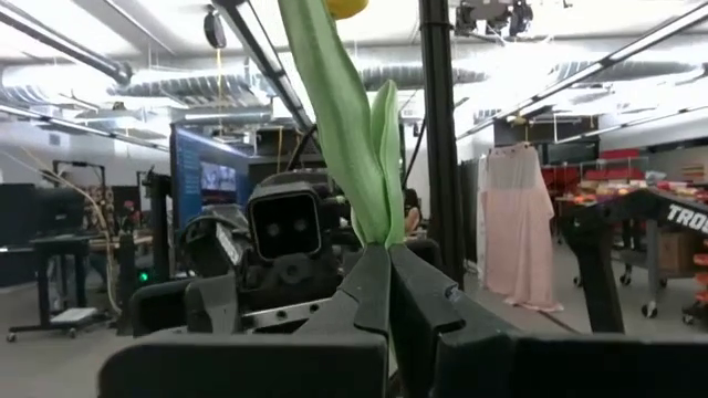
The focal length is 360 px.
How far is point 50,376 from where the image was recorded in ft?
8.891

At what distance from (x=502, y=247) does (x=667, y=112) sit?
128.12 inches

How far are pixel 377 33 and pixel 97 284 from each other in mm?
4207

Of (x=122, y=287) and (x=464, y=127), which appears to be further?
(x=464, y=127)

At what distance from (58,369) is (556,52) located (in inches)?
216.45

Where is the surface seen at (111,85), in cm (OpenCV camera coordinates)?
(-297.1, -141.4, 428.9)

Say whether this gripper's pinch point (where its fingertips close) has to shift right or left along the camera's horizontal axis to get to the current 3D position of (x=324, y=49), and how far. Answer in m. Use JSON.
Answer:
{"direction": "left", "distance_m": 0.020}

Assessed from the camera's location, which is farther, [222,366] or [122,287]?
[122,287]

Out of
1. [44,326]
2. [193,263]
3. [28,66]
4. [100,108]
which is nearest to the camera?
[193,263]

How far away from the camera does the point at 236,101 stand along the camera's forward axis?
15.068 ft

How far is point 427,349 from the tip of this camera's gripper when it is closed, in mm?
43

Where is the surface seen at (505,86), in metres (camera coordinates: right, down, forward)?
(1.824, -1.429, 4.398)

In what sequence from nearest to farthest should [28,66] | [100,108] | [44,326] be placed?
[44,326] < [28,66] < [100,108]

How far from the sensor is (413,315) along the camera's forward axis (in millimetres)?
76

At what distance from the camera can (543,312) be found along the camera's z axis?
356.9cm

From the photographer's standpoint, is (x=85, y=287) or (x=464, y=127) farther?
(x=464, y=127)

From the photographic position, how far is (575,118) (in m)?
5.290

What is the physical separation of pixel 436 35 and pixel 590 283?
17.63 inches

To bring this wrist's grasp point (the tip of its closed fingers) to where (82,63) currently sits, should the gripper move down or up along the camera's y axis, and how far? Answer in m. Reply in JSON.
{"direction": "up", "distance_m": 1.467}

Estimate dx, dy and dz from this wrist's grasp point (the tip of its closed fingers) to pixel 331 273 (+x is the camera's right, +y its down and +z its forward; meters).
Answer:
(-0.027, 0.027, 0.123)

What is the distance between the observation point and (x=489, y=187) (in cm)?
421.7

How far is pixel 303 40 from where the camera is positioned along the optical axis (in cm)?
11.5

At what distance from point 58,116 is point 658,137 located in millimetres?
8127

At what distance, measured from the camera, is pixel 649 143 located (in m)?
4.977

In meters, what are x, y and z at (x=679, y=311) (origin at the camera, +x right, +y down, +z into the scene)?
(2.960, 0.997, 3.256)

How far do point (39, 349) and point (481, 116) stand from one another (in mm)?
5631

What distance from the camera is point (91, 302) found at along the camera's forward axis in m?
4.004
